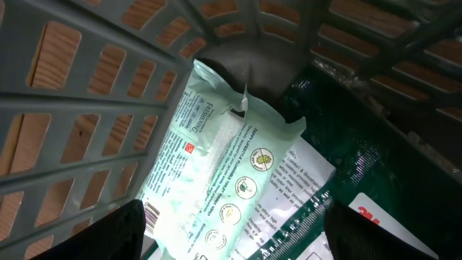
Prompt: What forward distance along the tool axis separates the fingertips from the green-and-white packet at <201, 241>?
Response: 3.0 centimetres

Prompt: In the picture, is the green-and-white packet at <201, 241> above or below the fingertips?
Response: below

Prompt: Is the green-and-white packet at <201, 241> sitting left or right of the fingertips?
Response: left

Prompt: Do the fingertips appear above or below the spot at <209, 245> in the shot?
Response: above

